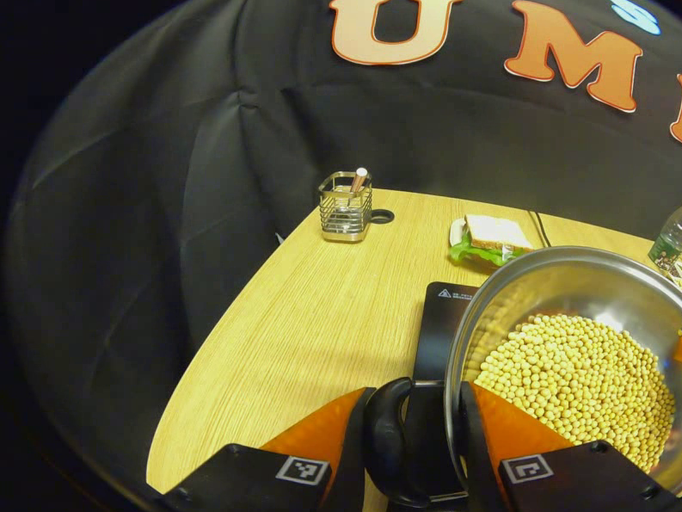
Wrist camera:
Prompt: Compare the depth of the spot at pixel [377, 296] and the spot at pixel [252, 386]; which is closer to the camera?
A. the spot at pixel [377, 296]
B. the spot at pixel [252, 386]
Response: B. the spot at pixel [252, 386]

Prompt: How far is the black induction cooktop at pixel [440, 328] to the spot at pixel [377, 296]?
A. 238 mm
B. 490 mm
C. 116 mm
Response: C. 116 mm

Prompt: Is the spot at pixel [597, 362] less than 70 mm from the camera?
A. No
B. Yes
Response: A. No

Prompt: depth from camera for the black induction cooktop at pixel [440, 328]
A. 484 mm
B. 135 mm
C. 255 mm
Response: C. 255 mm

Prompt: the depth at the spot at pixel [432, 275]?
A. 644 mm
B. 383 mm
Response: B. 383 mm

